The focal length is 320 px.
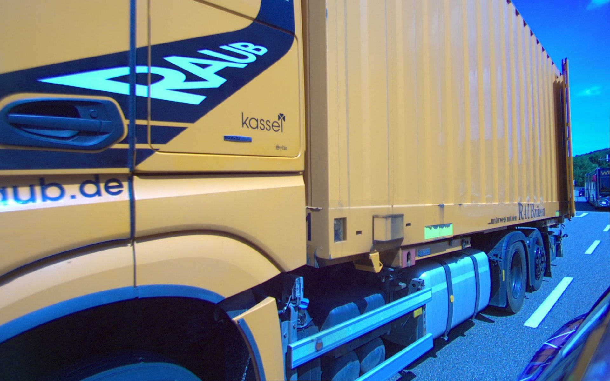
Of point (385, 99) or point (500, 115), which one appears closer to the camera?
point (385, 99)

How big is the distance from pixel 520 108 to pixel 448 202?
97.5 inches

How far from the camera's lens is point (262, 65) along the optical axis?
1405 mm

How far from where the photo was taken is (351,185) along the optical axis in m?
2.11

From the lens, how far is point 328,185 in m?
2.05

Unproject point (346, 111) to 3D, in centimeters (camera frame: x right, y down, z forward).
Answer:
(26, -42, 182)

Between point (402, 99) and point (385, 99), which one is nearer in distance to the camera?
point (385, 99)

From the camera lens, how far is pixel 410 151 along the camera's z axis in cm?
203

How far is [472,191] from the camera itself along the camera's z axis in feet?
9.78

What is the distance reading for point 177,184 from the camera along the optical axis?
1.40 m

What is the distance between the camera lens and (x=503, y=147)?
11.9 ft

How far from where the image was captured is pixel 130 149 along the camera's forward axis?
1.29 meters

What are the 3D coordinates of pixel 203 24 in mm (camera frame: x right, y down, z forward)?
(-319, -509, 1031)

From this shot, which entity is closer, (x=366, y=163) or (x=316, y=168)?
(x=316, y=168)

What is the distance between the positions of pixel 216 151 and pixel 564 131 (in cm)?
765

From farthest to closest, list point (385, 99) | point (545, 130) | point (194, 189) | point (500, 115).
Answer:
point (545, 130) > point (500, 115) > point (385, 99) > point (194, 189)

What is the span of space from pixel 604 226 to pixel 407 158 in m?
15.9

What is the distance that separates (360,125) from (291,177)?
0.48 m

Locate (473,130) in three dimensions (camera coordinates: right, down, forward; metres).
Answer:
(1.67, -0.52, 3.05)

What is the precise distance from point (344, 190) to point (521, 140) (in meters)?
3.31

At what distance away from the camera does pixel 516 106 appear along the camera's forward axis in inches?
161

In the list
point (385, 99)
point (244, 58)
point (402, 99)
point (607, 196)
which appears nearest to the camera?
point (244, 58)

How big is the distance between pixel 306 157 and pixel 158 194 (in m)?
0.72
